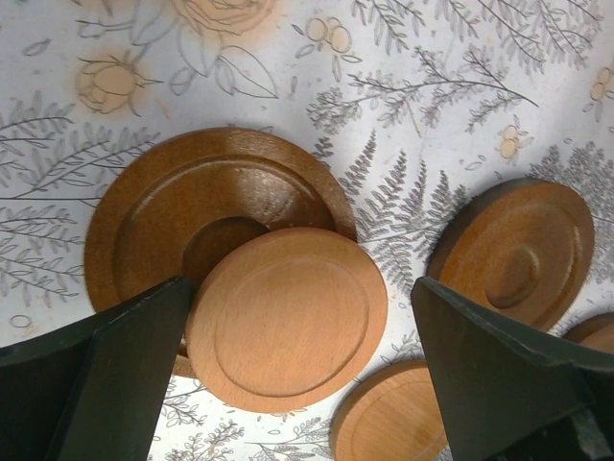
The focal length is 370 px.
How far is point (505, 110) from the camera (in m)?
0.182
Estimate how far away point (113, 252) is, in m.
0.139
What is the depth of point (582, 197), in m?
0.219
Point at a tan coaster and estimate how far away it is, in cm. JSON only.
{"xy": [286, 322], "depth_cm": 15.9}
